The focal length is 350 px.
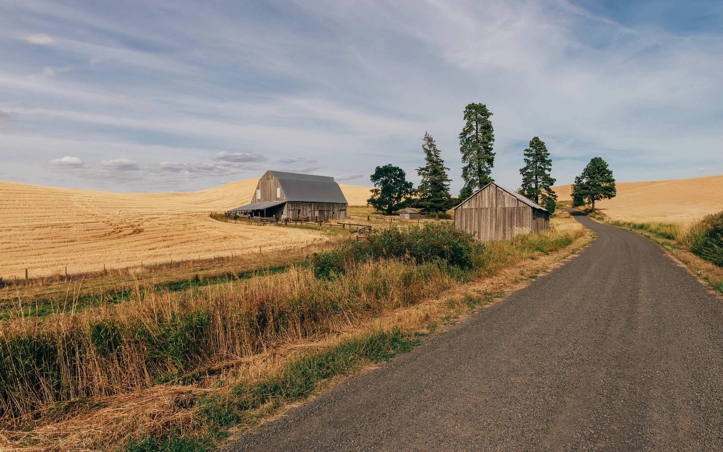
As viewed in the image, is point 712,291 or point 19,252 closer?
point 712,291

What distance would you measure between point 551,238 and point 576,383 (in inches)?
820

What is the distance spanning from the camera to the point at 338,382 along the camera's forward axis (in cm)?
540

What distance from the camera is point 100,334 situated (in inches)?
218

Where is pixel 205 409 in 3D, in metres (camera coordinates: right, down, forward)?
(-2.03, 2.38, 4.59)

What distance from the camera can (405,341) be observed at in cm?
698

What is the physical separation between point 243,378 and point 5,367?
312 centimetres

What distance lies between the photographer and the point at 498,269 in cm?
1423

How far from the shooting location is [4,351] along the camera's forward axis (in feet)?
16.0

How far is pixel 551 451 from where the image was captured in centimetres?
371

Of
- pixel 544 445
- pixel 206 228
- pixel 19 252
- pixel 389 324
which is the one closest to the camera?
pixel 544 445

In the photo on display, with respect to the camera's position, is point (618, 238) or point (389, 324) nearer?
point (389, 324)

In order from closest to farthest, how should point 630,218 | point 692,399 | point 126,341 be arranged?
point 692,399
point 126,341
point 630,218

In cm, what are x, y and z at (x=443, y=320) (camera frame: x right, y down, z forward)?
(193, 223, 835)

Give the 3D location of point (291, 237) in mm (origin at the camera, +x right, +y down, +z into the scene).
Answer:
(-6956, 1106, 35000)

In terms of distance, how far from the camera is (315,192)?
57.8 meters

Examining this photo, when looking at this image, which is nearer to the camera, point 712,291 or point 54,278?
point 712,291

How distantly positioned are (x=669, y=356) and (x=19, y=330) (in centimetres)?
1030

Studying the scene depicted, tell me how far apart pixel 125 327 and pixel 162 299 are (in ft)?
2.58

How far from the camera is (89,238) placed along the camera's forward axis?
3541 centimetres

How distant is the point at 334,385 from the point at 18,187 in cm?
7708

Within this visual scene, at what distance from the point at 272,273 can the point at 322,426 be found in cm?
1166

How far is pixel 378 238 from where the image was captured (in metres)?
12.5
